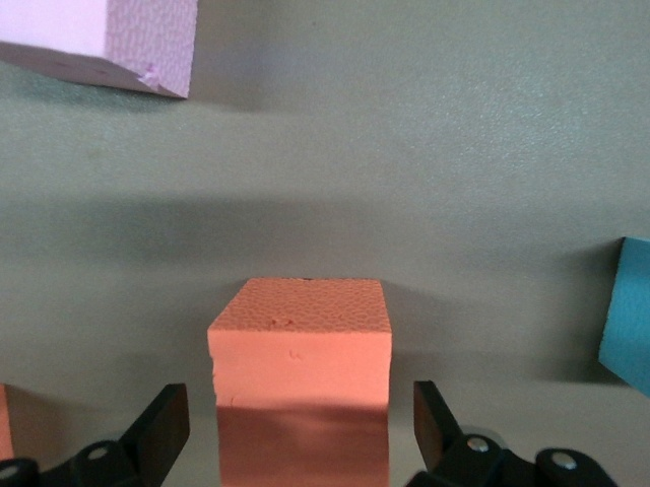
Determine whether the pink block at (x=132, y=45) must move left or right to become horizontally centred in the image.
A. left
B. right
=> B. right
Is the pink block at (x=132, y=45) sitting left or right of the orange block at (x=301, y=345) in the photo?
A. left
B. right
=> A. left
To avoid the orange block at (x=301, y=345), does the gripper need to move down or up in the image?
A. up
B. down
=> B. down
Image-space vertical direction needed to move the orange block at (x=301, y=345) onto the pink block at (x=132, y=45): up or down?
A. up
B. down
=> A. up
